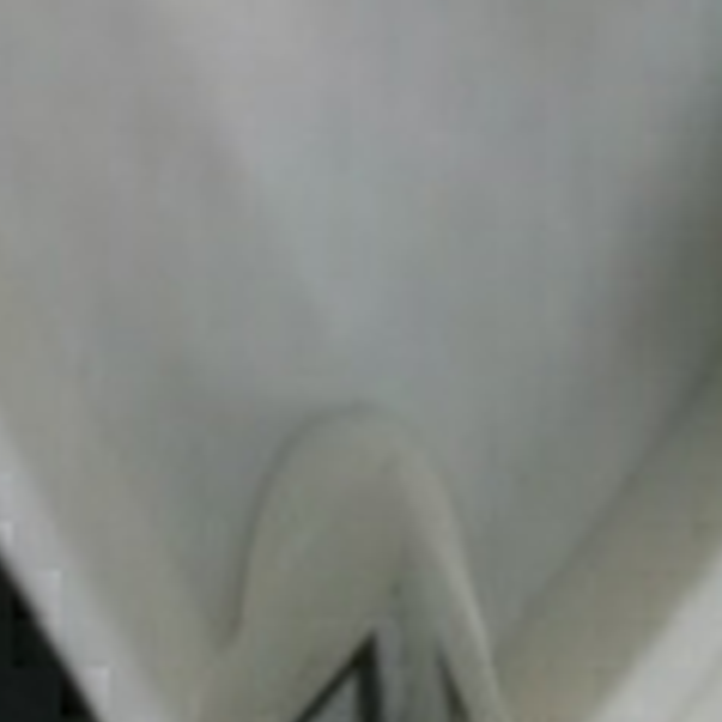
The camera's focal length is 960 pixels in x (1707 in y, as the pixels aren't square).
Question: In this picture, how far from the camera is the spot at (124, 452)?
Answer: 5.4 in

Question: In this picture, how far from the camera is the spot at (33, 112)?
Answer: 5.1 in

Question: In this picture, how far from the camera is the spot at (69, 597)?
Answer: 4.5 in

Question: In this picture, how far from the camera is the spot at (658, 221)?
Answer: 5.4 in

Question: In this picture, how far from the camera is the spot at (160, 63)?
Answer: 5.1 in

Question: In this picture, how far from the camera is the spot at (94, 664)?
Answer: 4.5 in

